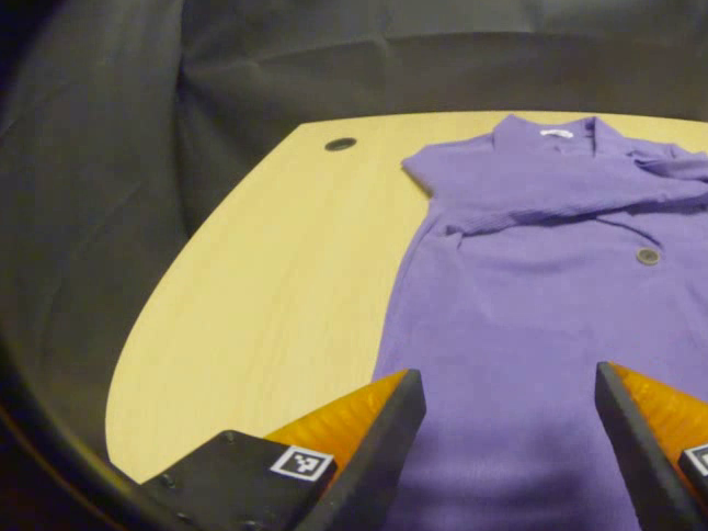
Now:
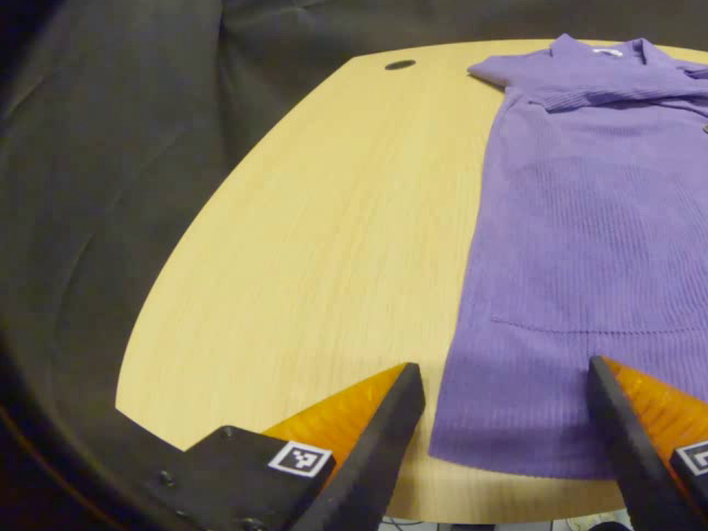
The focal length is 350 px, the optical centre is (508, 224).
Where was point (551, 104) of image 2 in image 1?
[472, 227]
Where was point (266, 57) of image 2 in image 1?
[221, 112]
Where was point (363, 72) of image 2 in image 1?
[305, 150]
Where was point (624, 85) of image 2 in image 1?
[557, 196]
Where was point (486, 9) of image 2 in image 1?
[435, 76]
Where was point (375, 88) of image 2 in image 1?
[314, 170]
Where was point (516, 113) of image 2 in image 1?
[429, 247]
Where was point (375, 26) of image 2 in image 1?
[325, 90]
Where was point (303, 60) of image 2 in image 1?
[256, 120]
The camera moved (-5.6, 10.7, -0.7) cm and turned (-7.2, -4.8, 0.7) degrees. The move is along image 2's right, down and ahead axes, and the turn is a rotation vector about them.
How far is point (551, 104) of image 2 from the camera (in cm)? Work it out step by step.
Match in image 1: (472, 227)
Lens distortion: too large to triangulate
Estimated depth ≈ 36.1 cm
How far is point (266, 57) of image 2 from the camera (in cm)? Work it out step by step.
Match in image 1: (221, 112)
Lens distortion: too large to triangulate
Estimated depth ≈ 70.3 cm
